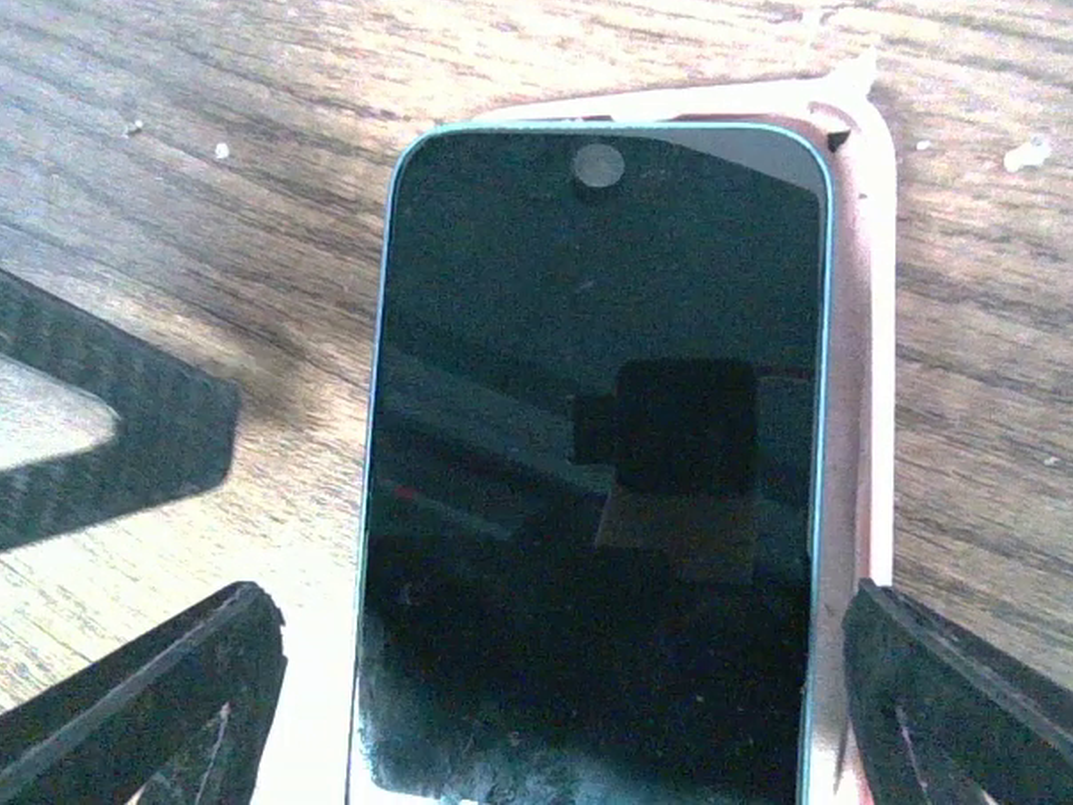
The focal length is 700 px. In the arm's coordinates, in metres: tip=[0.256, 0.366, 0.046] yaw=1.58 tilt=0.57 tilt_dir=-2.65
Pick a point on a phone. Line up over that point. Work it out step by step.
Phone: at (596, 494)
Where the gripper would land: (575, 615)
Gap right in the picture ≈ 0.003 m
Gap up in the picture ≈ 0.017 m
Picture right, in the arm's axes = (cos(yaw), sin(yaw)) = (cos(1.58), sin(1.58)) = (-0.009, 1.000)
Picture up, in the arm's axes = (-sin(yaw), cos(yaw)) = (-1.000, -0.009)
Move = gap right × picture right + gap up × picture up = 0.003 × (-0.009, 1.000) + 0.017 × (-1.000, -0.009) = (-0.017, 0.003) m
Target = tip + move = (0.256, 0.366) + (-0.017, 0.003) = (0.239, 0.369) m
Distance to move = √((-0.017)² + 0.003²) = 0.017 m
Lined up already (within 0.02 m)? 0.017 < 0.02, so yes
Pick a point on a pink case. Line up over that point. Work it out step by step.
Pink case: at (828, 107)
Where the gripper would land: (575, 615)
Gap right in the picture ≈ 0.039 m
Gap up in the picture ≈ 0.081 m
Picture right, in the arm's axes = (cos(yaw), sin(yaw)) = (cos(1.58), sin(1.58)) = (-0.009, 1.000)
Picture up, in the arm's axes = (-sin(yaw), cos(yaw)) = (-1.000, -0.009)
Move = gap right × picture right + gap up × picture up = 0.039 × (-0.009, 1.000) + 0.081 × (-1.000, -0.009) = (-0.081, 0.038) m
Target = tip + move = (0.256, 0.366) + (-0.081, 0.038) = (0.175, 0.404) m
Distance to move = √((-0.081)² + 0.038²) = 0.089 m
Lined up already (within 0.02 m)? 0.089 ≥ 0.02, so no
